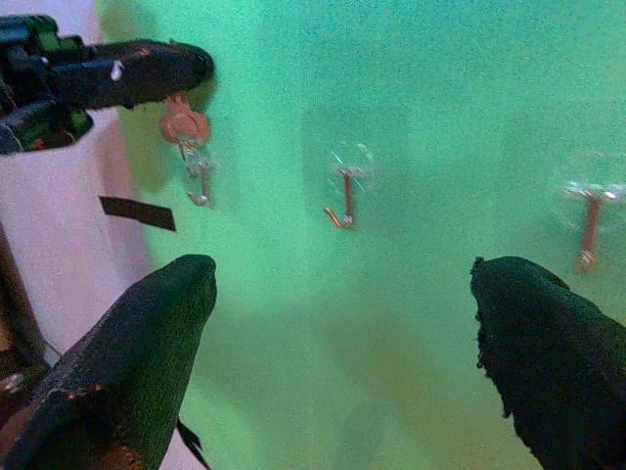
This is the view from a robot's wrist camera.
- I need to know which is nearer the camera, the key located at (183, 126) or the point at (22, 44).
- The point at (22, 44).
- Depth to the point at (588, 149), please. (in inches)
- 4.7 inches.
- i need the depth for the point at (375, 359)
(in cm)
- 20.0 centimetres.
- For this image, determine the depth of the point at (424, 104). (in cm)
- 14.7 centimetres.
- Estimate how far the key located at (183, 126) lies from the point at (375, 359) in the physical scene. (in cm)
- 16.6 centimetres.
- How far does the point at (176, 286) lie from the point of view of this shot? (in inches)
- 3.2 inches.
